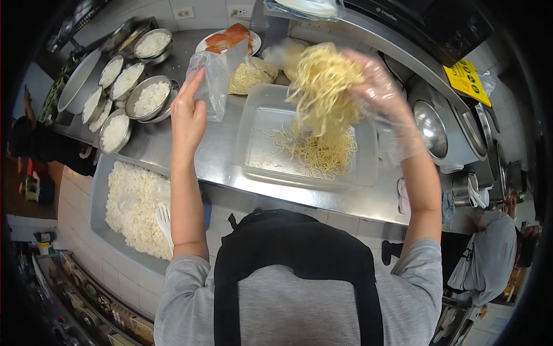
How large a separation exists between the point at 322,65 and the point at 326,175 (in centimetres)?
34.1

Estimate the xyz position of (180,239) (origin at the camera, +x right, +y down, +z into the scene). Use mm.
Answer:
(-183, 114, 290)

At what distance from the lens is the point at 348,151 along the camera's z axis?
0.51 meters

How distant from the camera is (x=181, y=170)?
0.24m

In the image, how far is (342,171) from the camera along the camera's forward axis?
0.50 metres

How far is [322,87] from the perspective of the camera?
8.16 inches

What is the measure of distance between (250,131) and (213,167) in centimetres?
15.0

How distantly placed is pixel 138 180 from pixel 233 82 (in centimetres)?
56.9

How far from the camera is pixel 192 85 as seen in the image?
21.5 cm

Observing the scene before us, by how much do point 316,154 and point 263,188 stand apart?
0.581 ft

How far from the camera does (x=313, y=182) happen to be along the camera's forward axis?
1.625 ft

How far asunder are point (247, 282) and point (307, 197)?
0.33 metres

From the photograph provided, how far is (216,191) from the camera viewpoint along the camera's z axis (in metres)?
1.23

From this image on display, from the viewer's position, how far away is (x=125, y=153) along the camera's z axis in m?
0.45

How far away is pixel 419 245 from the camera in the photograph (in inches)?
7.60

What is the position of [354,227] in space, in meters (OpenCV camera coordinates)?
(0.618, 0.375, 1.277)

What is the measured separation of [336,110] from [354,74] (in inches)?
2.92

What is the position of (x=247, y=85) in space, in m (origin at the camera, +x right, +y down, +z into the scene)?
(-0.088, -0.279, 0.468)
